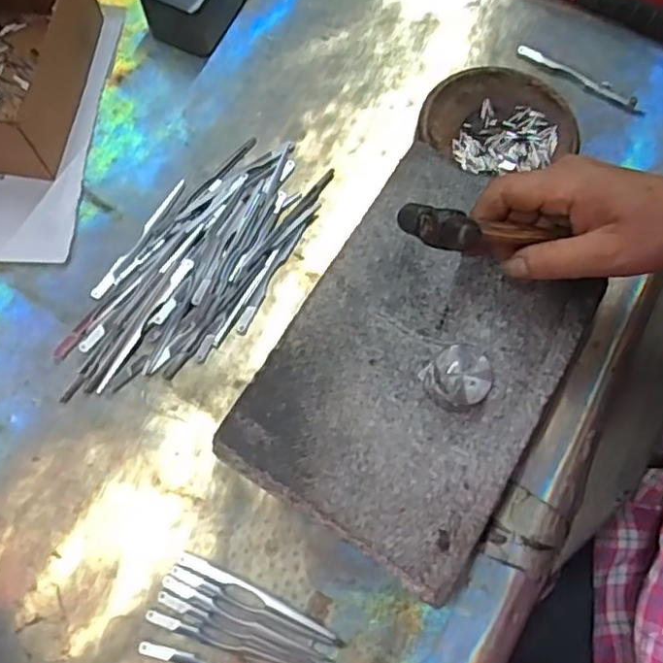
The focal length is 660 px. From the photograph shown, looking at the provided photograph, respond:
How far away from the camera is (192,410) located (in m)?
0.435

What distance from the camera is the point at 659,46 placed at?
54.9 centimetres

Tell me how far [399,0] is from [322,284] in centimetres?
27.9

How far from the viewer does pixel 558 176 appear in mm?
358

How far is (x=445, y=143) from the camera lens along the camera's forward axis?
0.491 meters

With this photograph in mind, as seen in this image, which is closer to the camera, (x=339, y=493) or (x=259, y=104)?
(x=339, y=493)

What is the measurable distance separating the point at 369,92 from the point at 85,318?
271 mm

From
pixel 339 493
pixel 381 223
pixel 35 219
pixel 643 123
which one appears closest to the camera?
pixel 339 493

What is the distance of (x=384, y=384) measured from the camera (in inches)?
15.27

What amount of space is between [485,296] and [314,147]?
0.182 m

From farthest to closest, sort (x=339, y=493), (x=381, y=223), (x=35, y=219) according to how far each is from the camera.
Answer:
(x=35, y=219), (x=381, y=223), (x=339, y=493)

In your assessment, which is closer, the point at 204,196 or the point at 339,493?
the point at 339,493

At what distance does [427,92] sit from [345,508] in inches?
12.83

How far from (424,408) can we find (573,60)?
0.326 meters

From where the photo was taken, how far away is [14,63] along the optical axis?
0.497 metres

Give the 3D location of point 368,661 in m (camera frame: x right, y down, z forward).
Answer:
(0.022, 0.194, 0.401)

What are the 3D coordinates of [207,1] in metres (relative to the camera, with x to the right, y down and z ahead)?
(-0.091, -0.240, 0.472)

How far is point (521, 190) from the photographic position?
1.178 ft

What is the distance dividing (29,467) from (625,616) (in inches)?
15.66

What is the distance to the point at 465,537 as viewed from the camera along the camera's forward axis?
0.368 metres

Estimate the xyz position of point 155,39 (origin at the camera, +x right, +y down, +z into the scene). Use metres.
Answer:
(-0.136, -0.226, 0.502)

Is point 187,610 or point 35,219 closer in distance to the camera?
point 187,610

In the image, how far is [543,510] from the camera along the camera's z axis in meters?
0.428
